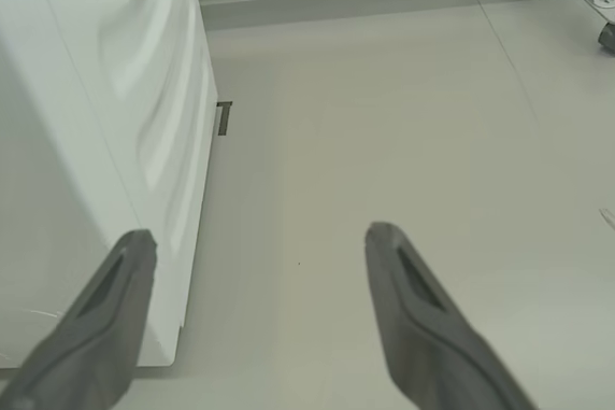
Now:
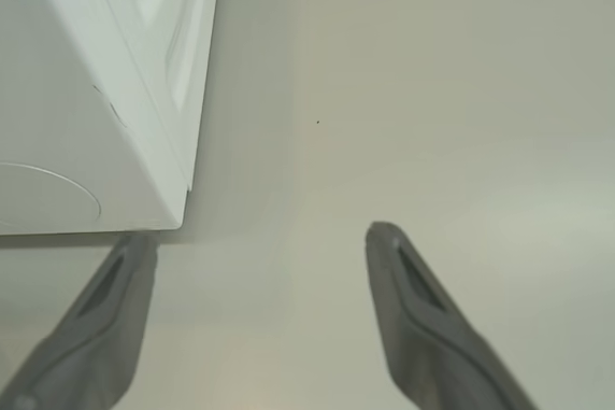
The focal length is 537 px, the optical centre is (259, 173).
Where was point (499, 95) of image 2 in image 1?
[460, 242]
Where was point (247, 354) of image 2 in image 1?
out of view
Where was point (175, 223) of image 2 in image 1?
[168, 359]
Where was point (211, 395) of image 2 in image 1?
out of view
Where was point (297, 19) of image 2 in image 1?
[282, 169]
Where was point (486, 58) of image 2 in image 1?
[448, 208]
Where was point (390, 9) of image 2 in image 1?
[363, 161]
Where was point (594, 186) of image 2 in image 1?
[546, 329]
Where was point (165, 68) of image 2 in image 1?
[166, 221]
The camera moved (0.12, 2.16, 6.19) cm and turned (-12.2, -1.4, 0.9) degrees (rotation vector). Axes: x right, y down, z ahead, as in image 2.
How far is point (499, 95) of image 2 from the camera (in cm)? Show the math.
Same point in image 1: (460, 242)
Lens distortion: small
With the camera's turn undone = (460, 242) rotated by (12.2, 1.4, -0.9) degrees = (474, 124)
Shift in y = 124 - 95 = 29 px
Pixels from centre = 124 - 173 = -49 px
Depth = (focal length * move down - pixels from centre * move ahead) / shift = (537 * 2.16 - (-49) * 6.19) / 29 = (1159.92 - (-303.31)) / 29 = 1463.23 / 29 = 50.5 cm
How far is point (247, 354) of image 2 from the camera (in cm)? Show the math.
Same point in image 1: out of view, so can't triangulate
Estimated depth ≈ 39.9 cm
